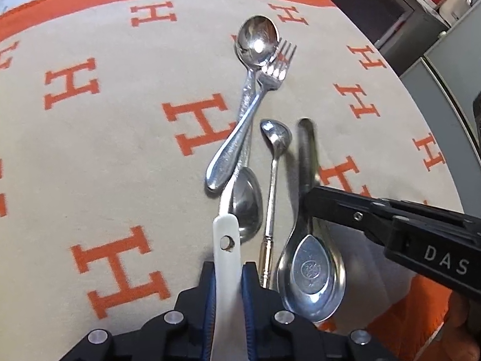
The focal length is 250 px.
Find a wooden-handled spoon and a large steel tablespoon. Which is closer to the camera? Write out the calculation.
Wooden-handled spoon: pixel (246, 201), depth ~ 15.5 cm
Large steel tablespoon: pixel (257, 42), depth ~ 19.1 cm
Comparison: 15.5 < 19.1
Closer to the camera: wooden-handled spoon
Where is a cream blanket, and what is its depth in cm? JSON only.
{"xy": [82, 173], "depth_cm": 13.7}
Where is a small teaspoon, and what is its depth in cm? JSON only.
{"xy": [276, 134], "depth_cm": 17.8}
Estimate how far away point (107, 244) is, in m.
0.13
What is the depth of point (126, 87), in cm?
16.2
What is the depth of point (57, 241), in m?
0.12
